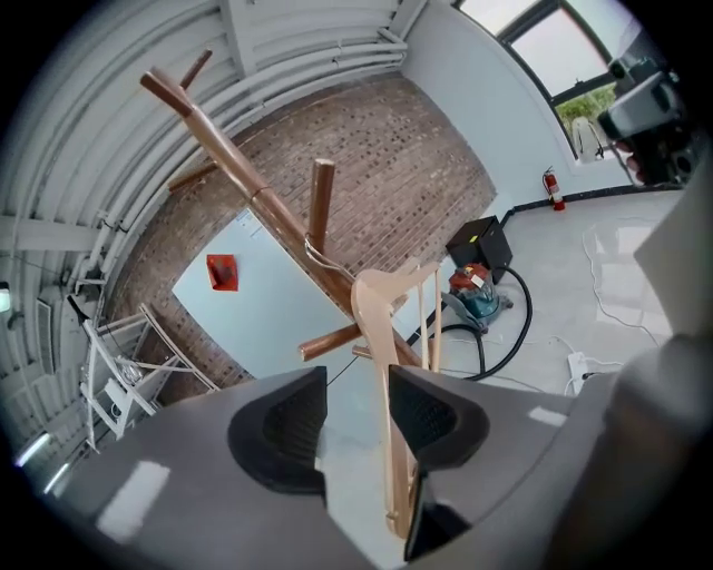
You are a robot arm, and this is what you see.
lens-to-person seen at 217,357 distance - person not found
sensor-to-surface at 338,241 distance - 1.33 meters
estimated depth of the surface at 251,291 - 0.64 meters
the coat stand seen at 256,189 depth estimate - 0.16 meters
